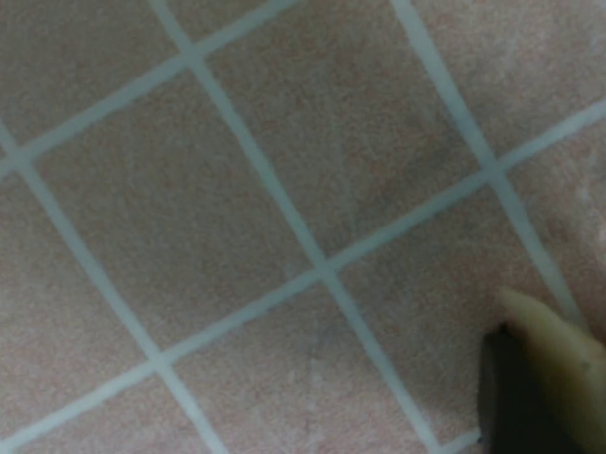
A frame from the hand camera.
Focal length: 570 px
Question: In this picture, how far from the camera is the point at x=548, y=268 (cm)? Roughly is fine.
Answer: About 12 cm from the camera.

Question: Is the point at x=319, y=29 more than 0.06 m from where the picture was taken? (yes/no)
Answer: Yes.

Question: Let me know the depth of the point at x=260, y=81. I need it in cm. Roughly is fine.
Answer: 12 cm.

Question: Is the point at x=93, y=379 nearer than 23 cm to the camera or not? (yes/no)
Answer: Yes.

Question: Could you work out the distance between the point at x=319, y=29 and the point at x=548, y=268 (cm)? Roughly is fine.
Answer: approx 7 cm

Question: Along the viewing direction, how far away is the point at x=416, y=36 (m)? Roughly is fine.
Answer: It's roughly 0.12 m from the lens.

